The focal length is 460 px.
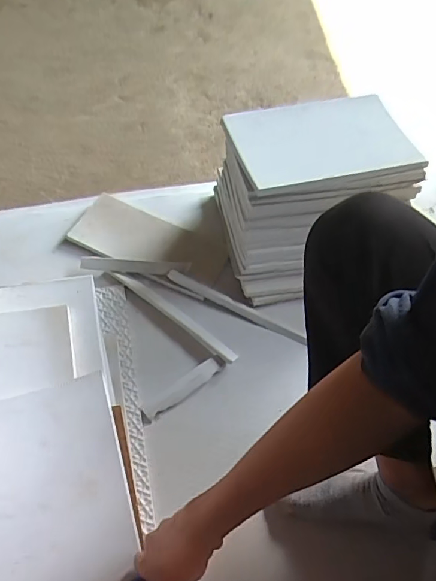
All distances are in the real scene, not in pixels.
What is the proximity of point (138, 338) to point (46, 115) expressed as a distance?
0.70 meters

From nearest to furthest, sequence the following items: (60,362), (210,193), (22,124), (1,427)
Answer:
(1,427) → (60,362) → (210,193) → (22,124)

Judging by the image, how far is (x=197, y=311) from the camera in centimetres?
72.4

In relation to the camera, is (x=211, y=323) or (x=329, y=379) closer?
(x=329, y=379)

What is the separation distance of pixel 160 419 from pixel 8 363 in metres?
0.21

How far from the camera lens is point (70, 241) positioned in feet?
2.58

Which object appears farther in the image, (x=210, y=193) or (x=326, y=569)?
(x=210, y=193)

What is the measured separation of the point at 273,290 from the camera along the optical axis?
29.09 inches

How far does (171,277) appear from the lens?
74.8 centimetres

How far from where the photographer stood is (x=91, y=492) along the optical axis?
0.52m

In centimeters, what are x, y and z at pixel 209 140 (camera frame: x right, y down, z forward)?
(-1.9, -36.2, 111.1)

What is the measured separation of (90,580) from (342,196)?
56.1 centimetres

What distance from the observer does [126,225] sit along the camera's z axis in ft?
2.64

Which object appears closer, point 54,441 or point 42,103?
point 54,441

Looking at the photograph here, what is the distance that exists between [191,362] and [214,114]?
0.75m

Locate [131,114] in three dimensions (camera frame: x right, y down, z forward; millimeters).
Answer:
(-213, -434, 1138)

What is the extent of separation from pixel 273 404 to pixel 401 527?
0.708 feet

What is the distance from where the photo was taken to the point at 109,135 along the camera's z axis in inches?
42.69

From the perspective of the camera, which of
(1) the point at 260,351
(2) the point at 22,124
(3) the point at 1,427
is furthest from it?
(2) the point at 22,124

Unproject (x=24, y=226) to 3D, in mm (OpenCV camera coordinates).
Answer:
(-331, -110, 792)

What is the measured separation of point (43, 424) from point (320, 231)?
382 millimetres

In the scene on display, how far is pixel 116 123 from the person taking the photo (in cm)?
112.1

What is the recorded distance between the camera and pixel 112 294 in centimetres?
73.0
